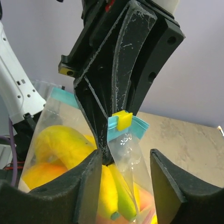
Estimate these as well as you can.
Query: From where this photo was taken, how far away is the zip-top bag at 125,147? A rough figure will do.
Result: 6 inches
